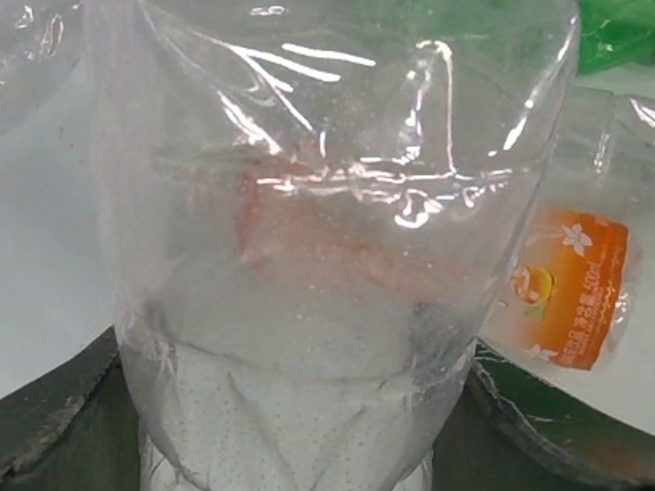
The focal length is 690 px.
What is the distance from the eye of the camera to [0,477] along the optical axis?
2.32 inches

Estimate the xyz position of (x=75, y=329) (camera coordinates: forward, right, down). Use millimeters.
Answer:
(381, -142, 47)

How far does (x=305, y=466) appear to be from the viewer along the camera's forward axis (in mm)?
73

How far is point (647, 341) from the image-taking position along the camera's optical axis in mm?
313

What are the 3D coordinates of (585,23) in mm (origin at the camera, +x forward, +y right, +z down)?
(336, 126, -109)

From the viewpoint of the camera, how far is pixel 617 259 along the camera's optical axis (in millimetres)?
272

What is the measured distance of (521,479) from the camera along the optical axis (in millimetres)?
72

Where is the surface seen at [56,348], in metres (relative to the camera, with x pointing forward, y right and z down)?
(0.380, -0.152, 0.058)

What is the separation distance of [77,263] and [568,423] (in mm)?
358

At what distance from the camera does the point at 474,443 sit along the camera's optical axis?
9.2 cm

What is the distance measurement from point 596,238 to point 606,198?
0.042 meters

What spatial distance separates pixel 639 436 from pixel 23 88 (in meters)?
0.430

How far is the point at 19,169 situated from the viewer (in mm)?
429

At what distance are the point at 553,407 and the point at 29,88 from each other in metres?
0.421

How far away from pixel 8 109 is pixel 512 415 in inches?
16.80

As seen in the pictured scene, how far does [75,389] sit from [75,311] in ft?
1.025

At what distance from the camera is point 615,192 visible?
30.6 centimetres

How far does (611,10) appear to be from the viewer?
332 mm
